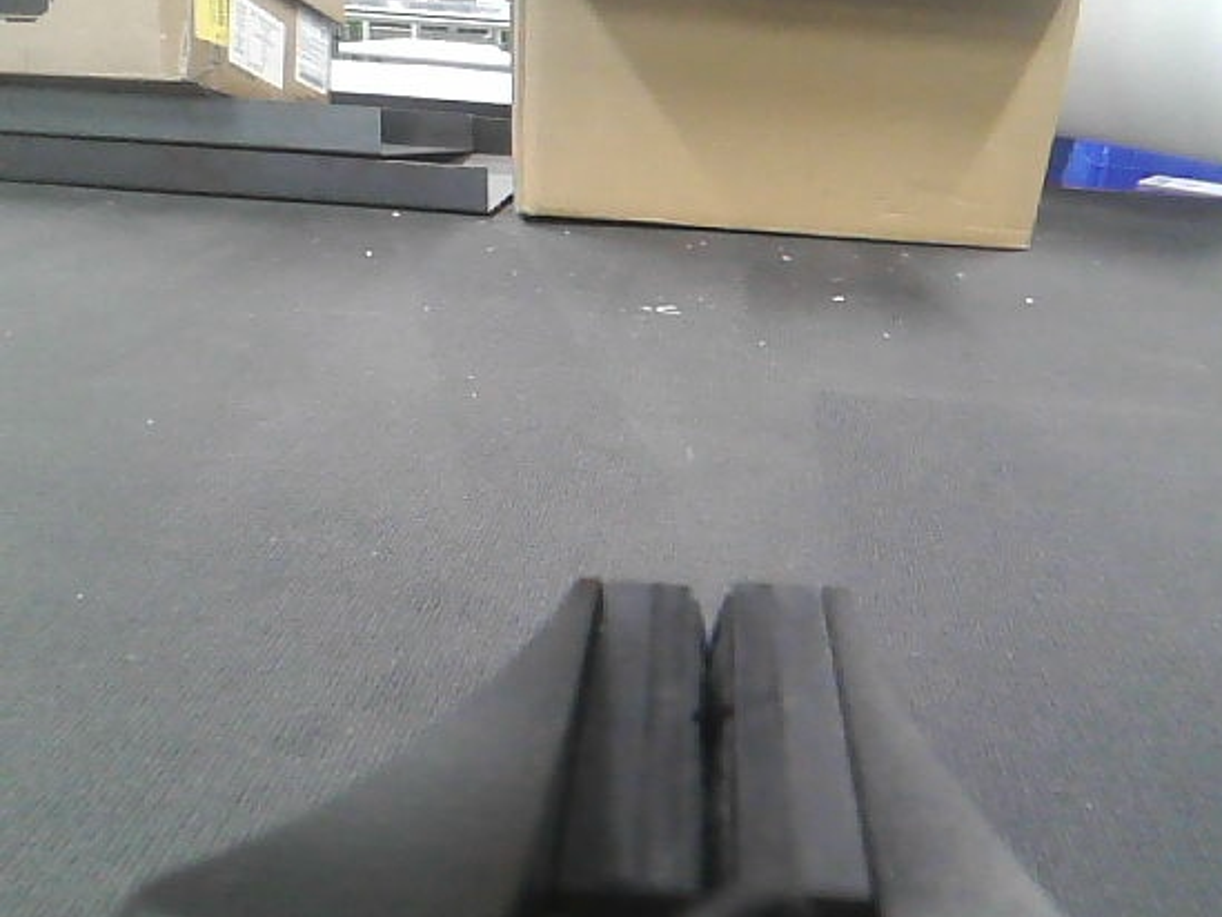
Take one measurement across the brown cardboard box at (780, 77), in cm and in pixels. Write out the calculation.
True size ≈ 43.2 cm
Edge pixels: (520, 60), (1059, 97)
Apparent size = sqrt((1059 - 520)^2 + (97 - 60)^2) = 540 px
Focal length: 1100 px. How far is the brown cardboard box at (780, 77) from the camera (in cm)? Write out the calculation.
Distance = focal length * true size / apparent size = 1100 * 43.2 / 540 = 88.0 cm
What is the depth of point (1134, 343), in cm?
71.5
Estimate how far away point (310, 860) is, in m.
0.066
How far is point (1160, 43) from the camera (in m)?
1.023
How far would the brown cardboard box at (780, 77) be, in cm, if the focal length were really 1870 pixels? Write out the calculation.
Distance = focal length * true size / apparent size = 1870 * 43.2 / 540 = 149.6 cm
